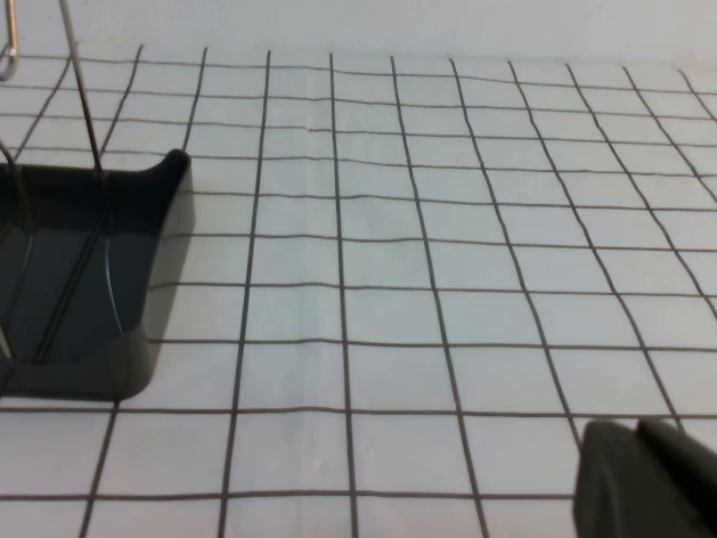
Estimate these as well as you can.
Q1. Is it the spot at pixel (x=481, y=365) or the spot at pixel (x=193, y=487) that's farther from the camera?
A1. spot at pixel (x=481, y=365)

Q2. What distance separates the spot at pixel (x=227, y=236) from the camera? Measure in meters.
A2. 0.383

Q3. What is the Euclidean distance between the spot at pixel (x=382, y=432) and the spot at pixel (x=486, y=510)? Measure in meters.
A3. 0.052

